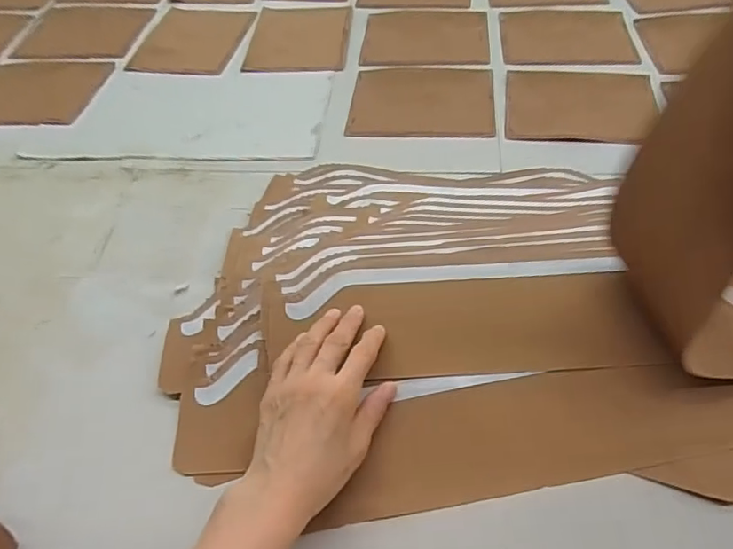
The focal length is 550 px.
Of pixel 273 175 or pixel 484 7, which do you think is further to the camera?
pixel 484 7

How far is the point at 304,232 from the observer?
538 millimetres

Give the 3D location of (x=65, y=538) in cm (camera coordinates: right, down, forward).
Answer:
(-20.6, 18.1, 38.7)

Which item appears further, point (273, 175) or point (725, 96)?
point (273, 175)

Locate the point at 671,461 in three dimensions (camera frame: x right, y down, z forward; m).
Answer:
(0.222, 0.136, 0.389)

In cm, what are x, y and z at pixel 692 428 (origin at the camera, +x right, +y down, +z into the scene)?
(23.7, 11.2, 38.9)

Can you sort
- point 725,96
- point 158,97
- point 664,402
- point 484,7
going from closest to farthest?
point 725,96, point 664,402, point 158,97, point 484,7

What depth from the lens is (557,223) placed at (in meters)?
0.496

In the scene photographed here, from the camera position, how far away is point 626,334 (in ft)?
1.431

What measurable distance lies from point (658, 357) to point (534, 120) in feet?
1.167

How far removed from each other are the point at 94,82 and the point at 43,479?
0.599 meters

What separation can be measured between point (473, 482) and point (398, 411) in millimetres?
77

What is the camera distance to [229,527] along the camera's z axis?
0.314m

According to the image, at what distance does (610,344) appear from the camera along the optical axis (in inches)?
17.54

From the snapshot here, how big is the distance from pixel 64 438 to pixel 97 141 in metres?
0.424

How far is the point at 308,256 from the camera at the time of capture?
50.8 centimetres

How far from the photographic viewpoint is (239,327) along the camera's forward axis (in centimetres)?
47.2

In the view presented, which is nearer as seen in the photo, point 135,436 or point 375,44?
point 135,436

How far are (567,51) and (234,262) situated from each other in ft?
1.872

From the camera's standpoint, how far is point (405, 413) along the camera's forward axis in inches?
16.68

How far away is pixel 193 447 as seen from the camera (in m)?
0.427

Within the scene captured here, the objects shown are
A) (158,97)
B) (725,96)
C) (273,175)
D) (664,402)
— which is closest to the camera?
(725,96)

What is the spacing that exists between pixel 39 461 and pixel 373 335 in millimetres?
266
